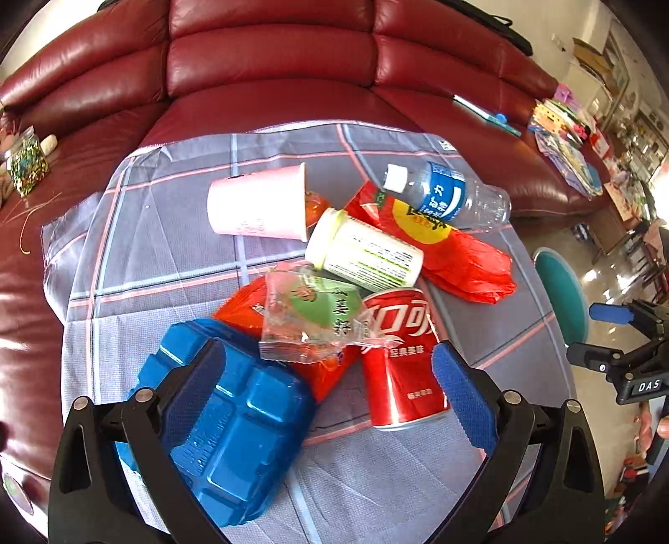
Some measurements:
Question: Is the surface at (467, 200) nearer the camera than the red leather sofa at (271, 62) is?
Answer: yes

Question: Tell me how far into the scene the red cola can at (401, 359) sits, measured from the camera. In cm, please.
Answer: The camera is 15.0 cm from the red cola can at (401, 359).

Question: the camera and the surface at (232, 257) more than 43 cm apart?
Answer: no

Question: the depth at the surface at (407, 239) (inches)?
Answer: Close to 9.9 in.

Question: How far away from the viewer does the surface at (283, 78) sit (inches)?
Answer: Estimated at 25.0 in.

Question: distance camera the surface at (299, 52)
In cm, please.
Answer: It's roughly 59.2 cm from the lens.

